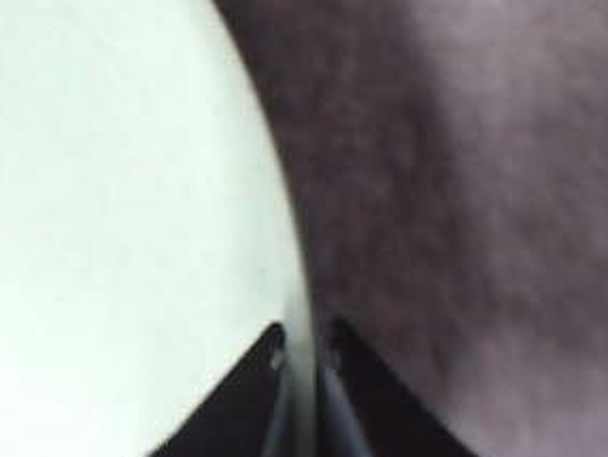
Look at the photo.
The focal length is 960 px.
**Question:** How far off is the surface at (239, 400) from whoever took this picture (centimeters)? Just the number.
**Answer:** 10.6

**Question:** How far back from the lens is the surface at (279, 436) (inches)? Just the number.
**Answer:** 4.0

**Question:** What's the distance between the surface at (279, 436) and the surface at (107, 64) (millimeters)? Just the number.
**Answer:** 85

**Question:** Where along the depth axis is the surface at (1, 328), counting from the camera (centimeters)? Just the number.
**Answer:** 17.8

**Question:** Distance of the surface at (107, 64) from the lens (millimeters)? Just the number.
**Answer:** 163

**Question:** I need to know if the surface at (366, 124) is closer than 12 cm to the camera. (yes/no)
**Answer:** No.

